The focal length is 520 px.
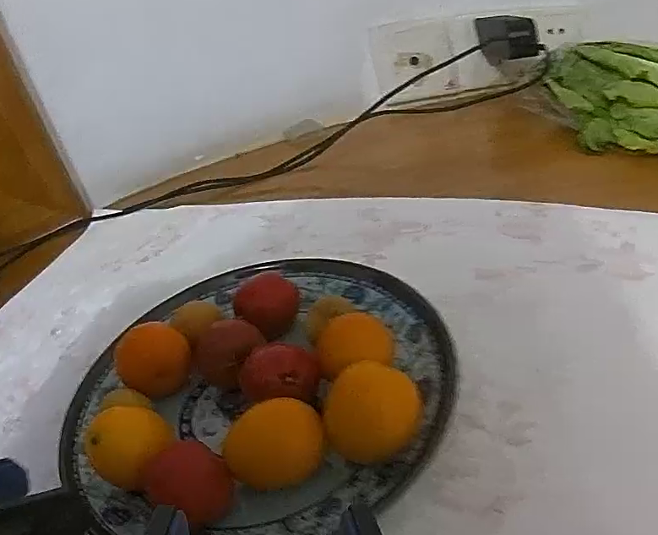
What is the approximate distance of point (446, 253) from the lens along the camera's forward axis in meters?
0.30

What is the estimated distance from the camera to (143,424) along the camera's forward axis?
0.586ft

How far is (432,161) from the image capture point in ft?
1.37

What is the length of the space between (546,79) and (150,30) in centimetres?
36.4

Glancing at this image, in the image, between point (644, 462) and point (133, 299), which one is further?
point (133, 299)

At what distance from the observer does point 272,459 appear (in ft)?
0.53

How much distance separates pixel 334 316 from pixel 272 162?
0.30 m

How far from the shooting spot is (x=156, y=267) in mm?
357

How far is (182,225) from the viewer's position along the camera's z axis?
0.41 metres

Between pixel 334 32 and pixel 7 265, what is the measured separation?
16.29 inches

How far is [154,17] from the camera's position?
0.45 metres

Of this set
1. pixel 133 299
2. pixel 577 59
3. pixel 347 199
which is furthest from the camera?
pixel 577 59

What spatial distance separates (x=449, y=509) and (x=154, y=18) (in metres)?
0.48

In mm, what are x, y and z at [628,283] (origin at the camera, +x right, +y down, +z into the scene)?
(157, 0, 242)

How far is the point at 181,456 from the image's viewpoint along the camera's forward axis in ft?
0.54

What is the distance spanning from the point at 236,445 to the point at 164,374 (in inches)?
2.59

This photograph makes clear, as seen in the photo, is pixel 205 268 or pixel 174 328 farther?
pixel 205 268

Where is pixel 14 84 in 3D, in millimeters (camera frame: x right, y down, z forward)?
(-293, -197, 422)

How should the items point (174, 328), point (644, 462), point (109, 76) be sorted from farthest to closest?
1. point (109, 76)
2. point (174, 328)
3. point (644, 462)

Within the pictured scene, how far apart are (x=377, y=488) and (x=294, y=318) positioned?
101mm

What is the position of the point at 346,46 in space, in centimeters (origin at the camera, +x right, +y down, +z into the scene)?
(2.3, -23.3, 51.1)

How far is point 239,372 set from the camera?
216mm

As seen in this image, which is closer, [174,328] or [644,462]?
[644,462]
